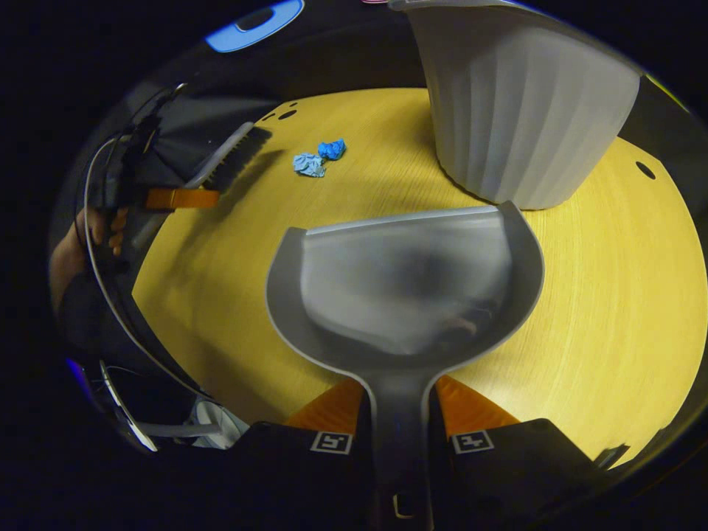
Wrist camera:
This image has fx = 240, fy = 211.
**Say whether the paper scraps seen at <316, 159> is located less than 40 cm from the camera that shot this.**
Yep

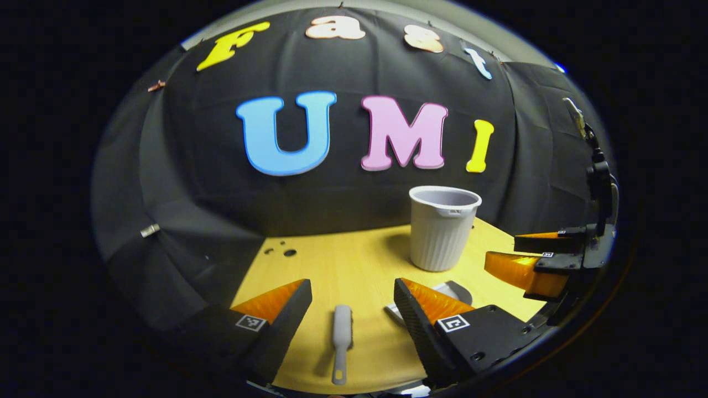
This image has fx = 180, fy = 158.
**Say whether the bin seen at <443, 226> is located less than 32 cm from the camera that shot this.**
Nope

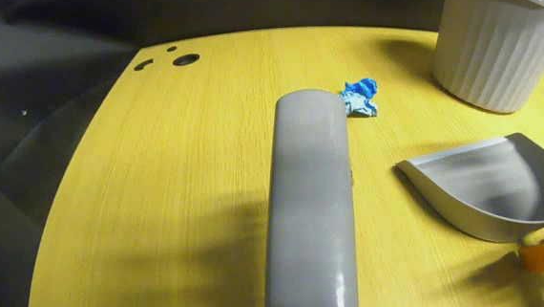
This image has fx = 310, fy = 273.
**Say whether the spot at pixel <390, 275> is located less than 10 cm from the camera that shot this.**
Nope

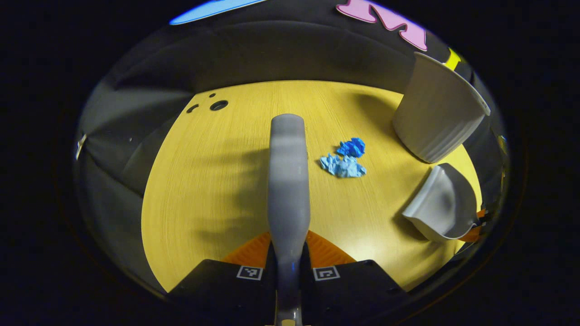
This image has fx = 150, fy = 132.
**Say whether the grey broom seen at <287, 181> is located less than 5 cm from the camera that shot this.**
Nope

